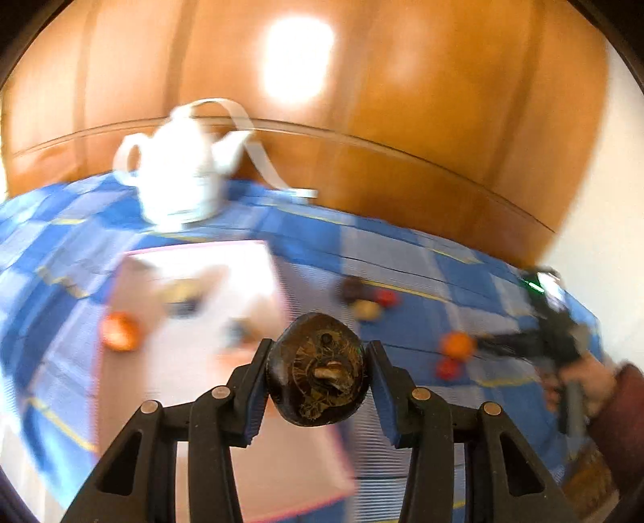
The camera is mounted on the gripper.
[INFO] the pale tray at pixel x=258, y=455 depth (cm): 15.7
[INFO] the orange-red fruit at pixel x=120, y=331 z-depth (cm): 16.7
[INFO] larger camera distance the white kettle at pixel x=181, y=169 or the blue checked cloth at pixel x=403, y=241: blue checked cloth
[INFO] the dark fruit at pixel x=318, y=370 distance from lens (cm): 8.9
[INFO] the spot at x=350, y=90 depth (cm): 37.3
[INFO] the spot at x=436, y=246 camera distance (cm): 51.6
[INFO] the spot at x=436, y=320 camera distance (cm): 33.6
